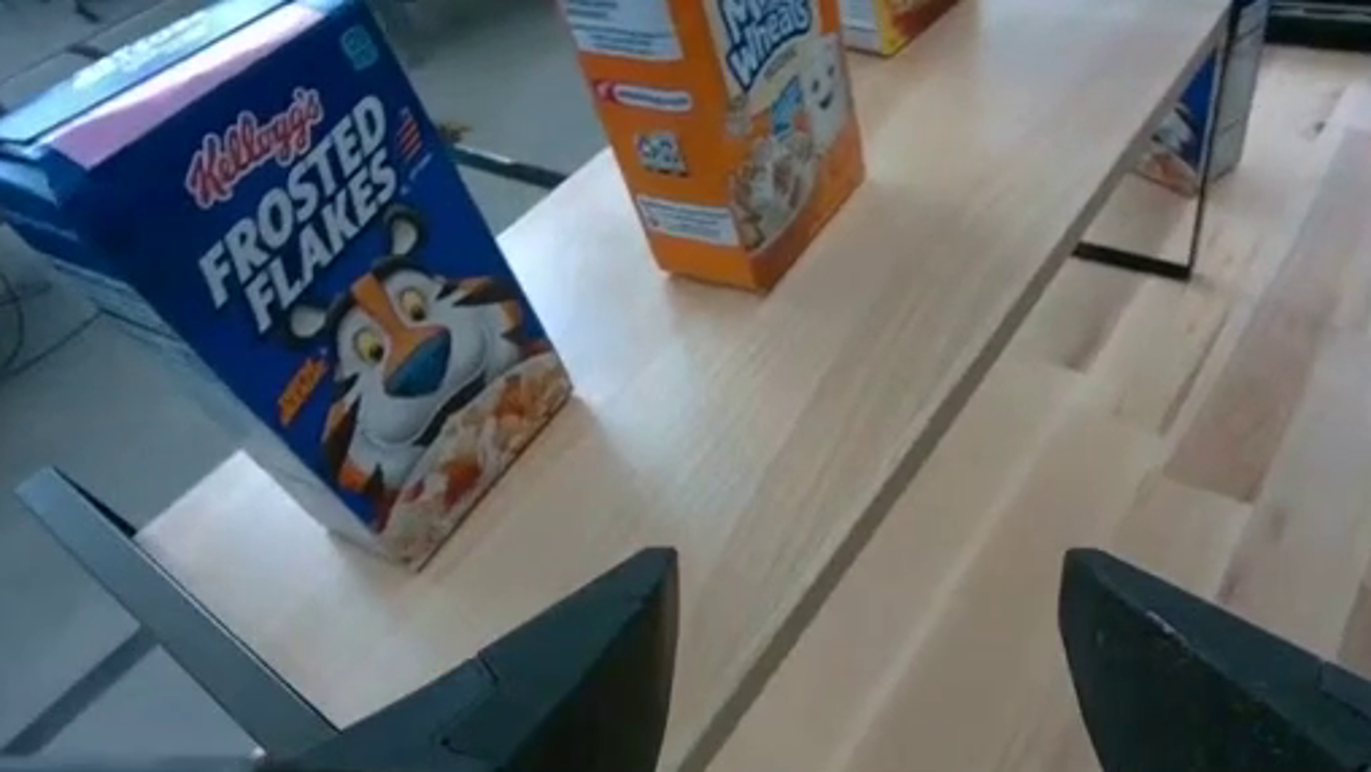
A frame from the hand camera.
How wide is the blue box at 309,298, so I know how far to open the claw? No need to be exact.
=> Best guess: 7 centimetres.
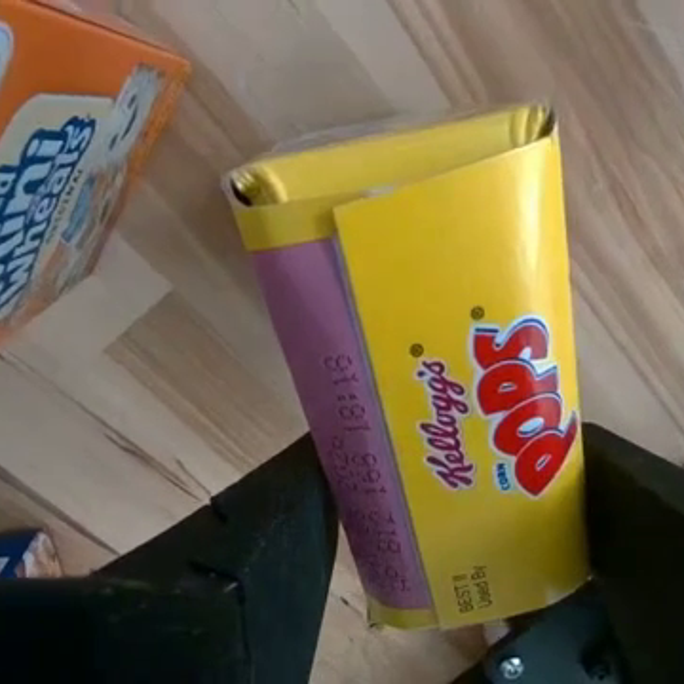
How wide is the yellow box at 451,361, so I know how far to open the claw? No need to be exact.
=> Best guess: 4 centimetres.
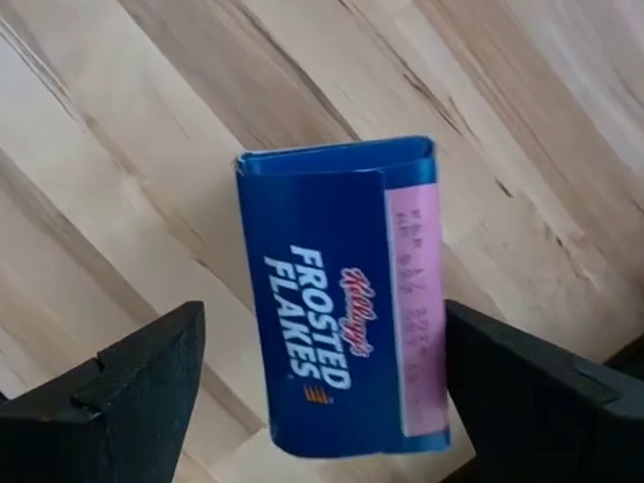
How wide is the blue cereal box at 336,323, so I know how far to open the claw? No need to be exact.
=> Best guess: 4 centimetres.
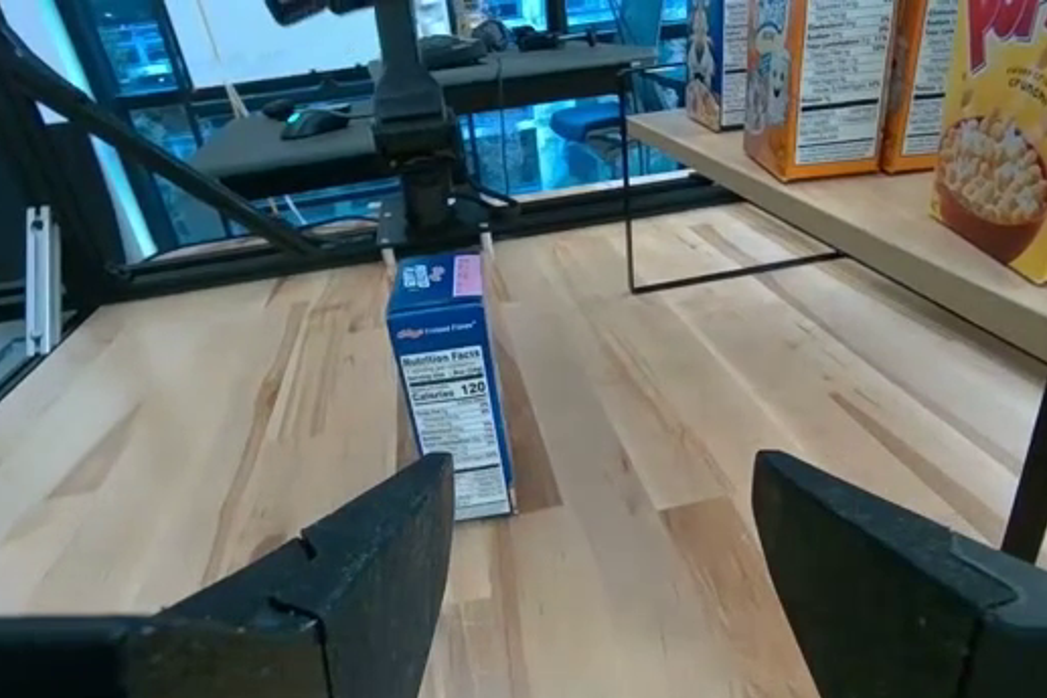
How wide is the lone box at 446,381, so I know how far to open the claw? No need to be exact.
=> Best guess: 4 centimetres.
